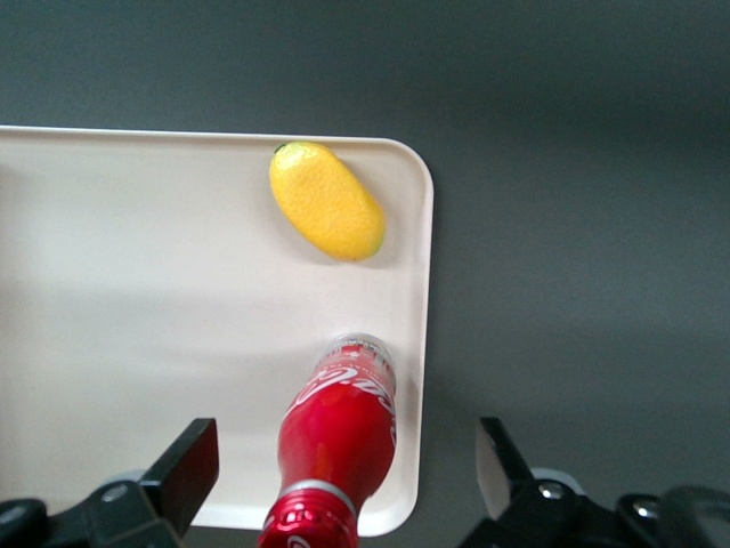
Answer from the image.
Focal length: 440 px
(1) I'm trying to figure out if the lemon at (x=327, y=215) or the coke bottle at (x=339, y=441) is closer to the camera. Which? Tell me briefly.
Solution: The coke bottle, I think.
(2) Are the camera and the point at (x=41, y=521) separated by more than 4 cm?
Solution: Yes
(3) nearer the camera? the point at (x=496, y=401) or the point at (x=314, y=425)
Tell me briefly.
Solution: The point at (x=314, y=425), I think.
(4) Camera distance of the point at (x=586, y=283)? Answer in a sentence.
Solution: I'd estimate 29.7 cm.
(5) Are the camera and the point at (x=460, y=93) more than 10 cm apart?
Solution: Yes
